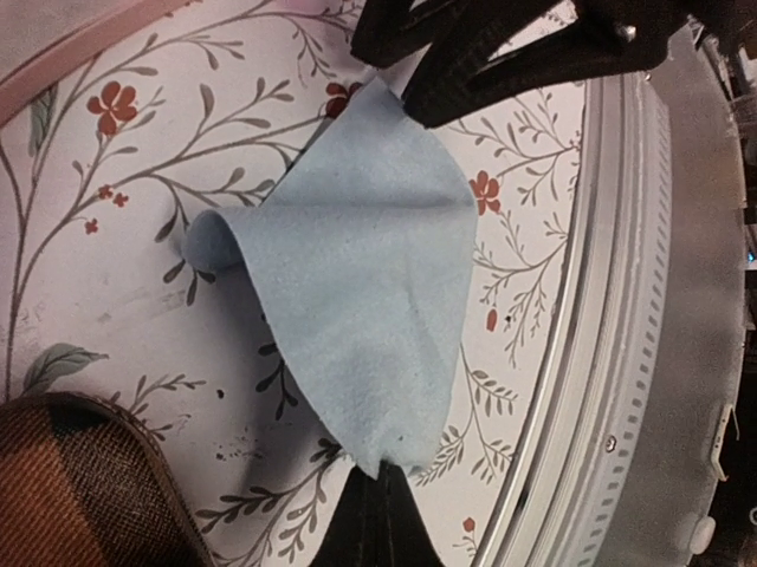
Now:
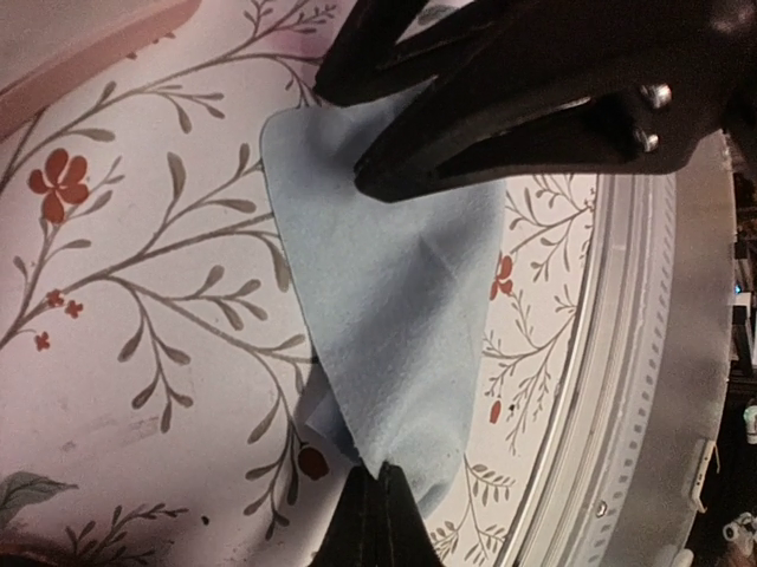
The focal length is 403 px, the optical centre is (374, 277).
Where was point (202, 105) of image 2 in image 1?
[227, 50]
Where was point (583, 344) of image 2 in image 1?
[578, 271]
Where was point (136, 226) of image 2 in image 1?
[175, 136]
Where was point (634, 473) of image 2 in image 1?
[644, 416]
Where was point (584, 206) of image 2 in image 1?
[570, 145]
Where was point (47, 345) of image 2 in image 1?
[96, 229]
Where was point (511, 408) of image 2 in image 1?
[507, 319]
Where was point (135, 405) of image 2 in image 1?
[166, 280]
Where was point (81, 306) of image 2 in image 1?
[126, 197]
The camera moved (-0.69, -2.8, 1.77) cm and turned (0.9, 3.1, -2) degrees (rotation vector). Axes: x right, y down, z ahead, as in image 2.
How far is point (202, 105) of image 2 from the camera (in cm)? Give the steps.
In image 1: (227, 50)
Lens distortion: too large to triangulate
Estimated depth ≈ 8.5 cm
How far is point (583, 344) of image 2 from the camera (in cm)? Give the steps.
In image 1: (578, 271)
Lens distortion: too large to triangulate
Estimated depth ≈ 16.8 cm
